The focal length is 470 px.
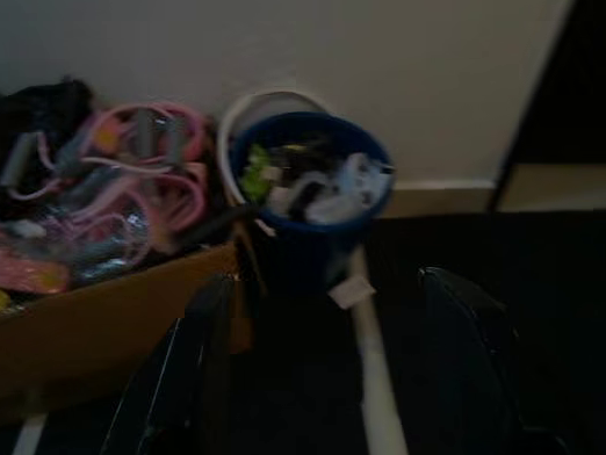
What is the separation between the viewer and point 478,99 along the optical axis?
89.9 centimetres

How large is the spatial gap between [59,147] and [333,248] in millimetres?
477

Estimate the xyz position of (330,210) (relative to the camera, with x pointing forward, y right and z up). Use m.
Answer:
(0.779, 0.046, 0.028)

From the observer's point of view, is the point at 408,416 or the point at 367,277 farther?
the point at 367,277

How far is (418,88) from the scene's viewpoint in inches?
34.47

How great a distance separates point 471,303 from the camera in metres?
0.088

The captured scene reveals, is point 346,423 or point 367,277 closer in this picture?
point 346,423

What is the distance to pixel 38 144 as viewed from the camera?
28.70 inches

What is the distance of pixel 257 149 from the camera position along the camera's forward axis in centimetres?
83.0

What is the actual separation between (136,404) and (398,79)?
2.853 ft

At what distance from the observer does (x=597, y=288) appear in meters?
0.979

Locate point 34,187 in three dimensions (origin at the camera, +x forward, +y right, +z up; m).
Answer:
(0.712, -0.415, 0.062)

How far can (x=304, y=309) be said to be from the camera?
93.0 cm

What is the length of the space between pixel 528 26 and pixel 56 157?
813 millimetres

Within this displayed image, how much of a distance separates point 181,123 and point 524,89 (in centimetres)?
64.3

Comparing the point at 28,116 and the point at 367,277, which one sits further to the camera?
the point at 367,277

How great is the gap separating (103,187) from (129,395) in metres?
0.692

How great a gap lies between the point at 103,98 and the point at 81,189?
243 millimetres

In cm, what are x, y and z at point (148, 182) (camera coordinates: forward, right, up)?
(71.0, -23.7, 6.8)

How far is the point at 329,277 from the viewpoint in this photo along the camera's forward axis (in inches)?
36.00

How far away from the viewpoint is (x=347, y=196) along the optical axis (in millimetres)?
790
